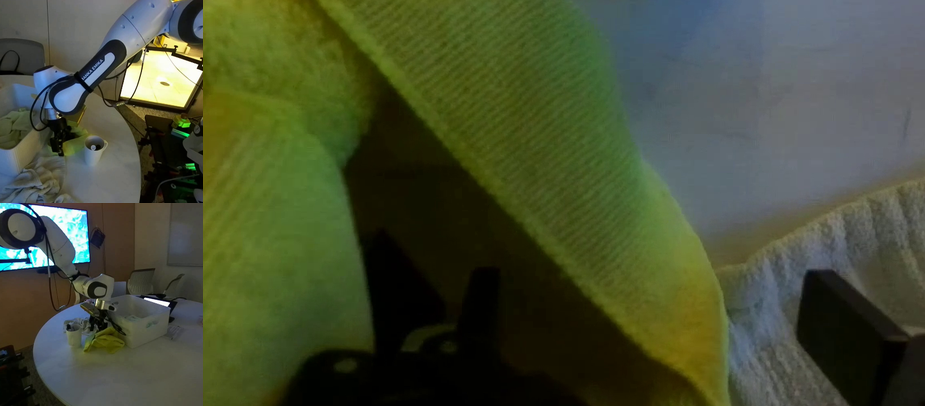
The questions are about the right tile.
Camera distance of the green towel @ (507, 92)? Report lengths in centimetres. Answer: About 12.9cm
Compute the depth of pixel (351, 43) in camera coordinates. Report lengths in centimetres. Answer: About 12.2cm
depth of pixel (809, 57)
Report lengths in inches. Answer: About 7.4in
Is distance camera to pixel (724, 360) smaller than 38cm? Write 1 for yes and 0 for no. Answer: 1
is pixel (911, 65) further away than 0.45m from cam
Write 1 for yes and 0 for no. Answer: 0
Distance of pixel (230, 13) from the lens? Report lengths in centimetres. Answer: About 11.3cm
